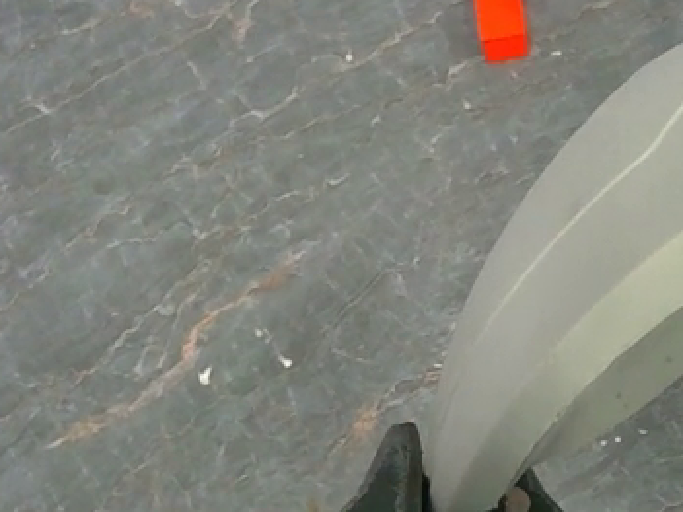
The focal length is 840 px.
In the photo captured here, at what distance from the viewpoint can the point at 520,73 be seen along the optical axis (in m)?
0.486

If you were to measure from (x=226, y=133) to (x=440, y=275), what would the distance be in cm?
16.1

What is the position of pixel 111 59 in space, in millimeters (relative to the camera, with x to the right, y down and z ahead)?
(-141, -122, 569)

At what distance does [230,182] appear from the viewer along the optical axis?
518 mm

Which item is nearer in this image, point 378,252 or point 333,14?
point 378,252

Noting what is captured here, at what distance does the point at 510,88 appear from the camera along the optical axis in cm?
48.5

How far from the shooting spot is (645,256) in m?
0.081

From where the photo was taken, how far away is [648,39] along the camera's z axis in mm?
470

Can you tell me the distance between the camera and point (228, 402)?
18.76 inches

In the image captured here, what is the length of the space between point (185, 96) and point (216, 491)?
0.240 metres

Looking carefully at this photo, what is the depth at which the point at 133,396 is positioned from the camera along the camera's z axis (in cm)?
49.4

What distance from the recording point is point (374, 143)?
1.636 ft

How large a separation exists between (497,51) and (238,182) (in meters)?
0.168

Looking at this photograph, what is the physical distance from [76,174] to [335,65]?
17.2 centimetres

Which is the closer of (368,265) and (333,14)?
(368,265)

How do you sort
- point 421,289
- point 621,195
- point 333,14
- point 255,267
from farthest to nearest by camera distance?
point 333,14 → point 255,267 → point 421,289 → point 621,195

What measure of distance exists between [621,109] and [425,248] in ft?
1.214

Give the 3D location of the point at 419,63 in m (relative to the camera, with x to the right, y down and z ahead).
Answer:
(0.048, -0.113, 0.506)

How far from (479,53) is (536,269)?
421mm

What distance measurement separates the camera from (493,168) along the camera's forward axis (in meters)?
0.473

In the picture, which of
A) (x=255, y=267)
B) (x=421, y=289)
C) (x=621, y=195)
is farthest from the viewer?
(x=255, y=267)

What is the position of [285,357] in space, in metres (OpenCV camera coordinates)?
(-0.030, 0.057, 0.475)

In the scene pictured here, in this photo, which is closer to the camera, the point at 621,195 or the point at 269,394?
the point at 621,195
